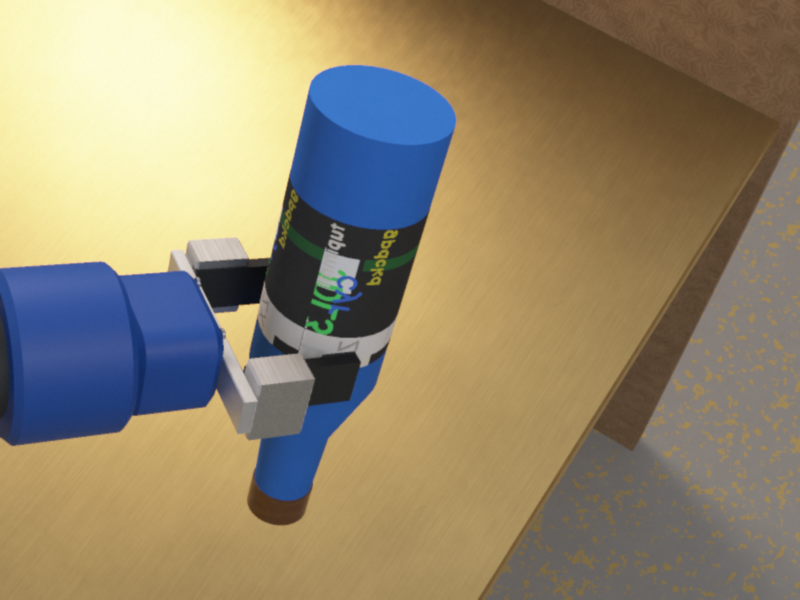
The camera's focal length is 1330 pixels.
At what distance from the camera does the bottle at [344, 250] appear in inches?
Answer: Looks like 21.0 inches.
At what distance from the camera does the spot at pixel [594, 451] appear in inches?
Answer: Looks like 64.0 inches.
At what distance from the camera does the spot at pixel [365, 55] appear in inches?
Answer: Looks like 40.4 inches.
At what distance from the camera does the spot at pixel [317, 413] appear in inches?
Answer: Looks like 23.2 inches.
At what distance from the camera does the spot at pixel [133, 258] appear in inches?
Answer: Looks like 37.1 inches.
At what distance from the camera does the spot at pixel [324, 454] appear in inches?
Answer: Looks like 34.6 inches.
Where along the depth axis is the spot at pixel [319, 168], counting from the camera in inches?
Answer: The camera is 20.5 inches from the spot at pixel [319, 168].
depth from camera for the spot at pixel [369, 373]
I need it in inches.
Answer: I'd estimate 23.1 inches.
